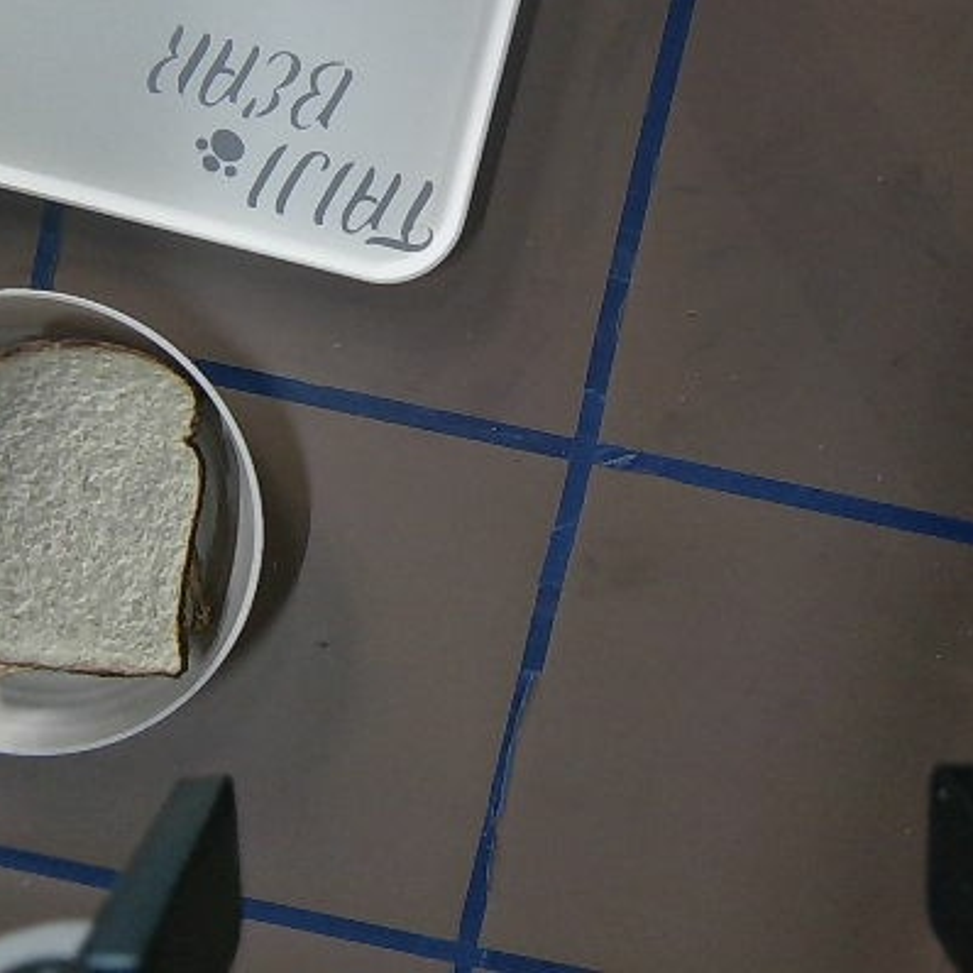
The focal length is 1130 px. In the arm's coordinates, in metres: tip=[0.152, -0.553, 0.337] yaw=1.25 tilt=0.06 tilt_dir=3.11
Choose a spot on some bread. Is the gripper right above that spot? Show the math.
Bread: pixel (72, 473)
Where the gripper would land: (535, 490)
Gap right in the image ≈ -0.190 m
Gap up in the image ≈ 0.015 m
Image right, in the arm's axes = (cos(yaw), sin(yaw)) = (cos(1.25), sin(1.25)) = (0.315, 0.949)
Image up, in the arm's axes = (-sin(yaw), cos(yaw)) = (-0.949, 0.315)
Move = gap right × image right + gap up × image up = -0.190 × (0.315, 0.949) + 0.015 × (-0.949, 0.315) = (-0.074, -0.176) m
New position = tip + move = (0.152, -0.553) + (-0.074, -0.176) = (0.078, -0.729) m
Distance to move = √((-0.074)² + (-0.176)²) = 0.191 m
Lined up (within 0.02 m)? 0.191 ≥ 0.02, so no
